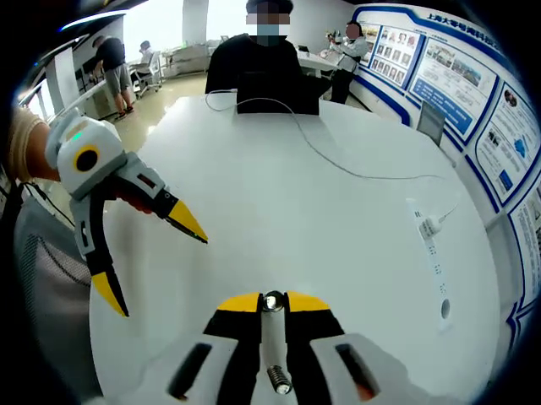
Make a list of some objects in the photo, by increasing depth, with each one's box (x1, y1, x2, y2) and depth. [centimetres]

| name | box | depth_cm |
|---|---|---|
| white office desk | [90, 97, 499, 400] | 24.5 |
| black laptop | [237, 72, 331, 116] | 38.3 |
| white office desk | [298, 50, 337, 78] | 133.2 |

